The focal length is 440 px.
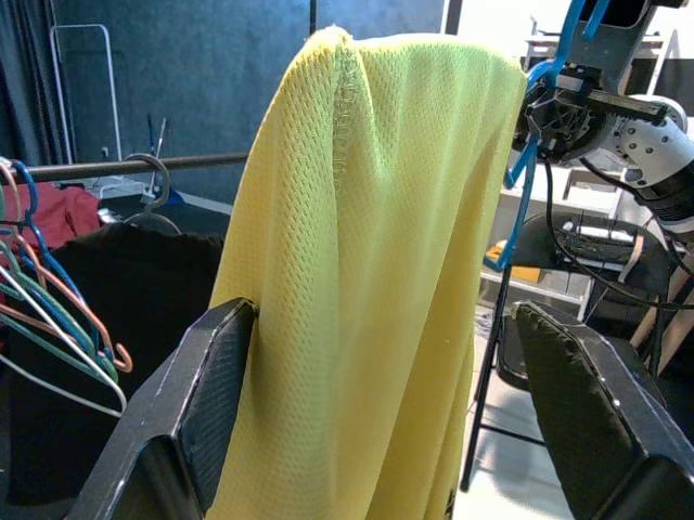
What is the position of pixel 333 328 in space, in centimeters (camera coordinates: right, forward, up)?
(-0.4, 9.5, -1.6)

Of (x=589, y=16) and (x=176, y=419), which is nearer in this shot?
(x=176, y=419)

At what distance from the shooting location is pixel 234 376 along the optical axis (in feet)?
0.277

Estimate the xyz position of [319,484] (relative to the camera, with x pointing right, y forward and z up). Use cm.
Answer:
(-0.7, 9.9, -5.2)

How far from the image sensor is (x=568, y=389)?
8.3 centimetres

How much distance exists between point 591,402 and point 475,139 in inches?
4.66

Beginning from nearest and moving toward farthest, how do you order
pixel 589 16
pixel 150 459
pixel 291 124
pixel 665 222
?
pixel 150 459 < pixel 291 124 < pixel 589 16 < pixel 665 222

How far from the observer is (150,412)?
0.220ft

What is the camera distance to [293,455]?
0.094 meters

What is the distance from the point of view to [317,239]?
8.8 centimetres

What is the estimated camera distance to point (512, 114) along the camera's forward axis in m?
0.189

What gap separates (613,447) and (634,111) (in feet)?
0.828

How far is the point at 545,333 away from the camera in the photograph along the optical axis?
9.5 centimetres

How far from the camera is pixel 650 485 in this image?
0.064 meters

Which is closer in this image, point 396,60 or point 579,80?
point 396,60

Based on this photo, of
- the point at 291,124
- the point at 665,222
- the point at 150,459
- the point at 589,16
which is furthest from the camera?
the point at 665,222

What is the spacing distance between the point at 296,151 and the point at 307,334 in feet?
0.120

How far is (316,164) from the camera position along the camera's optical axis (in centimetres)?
8.7

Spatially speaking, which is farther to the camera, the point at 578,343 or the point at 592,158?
the point at 592,158

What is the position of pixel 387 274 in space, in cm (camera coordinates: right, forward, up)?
(1.1, 12.5, -0.5)

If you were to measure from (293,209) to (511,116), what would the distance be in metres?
0.139

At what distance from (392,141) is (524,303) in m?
0.051
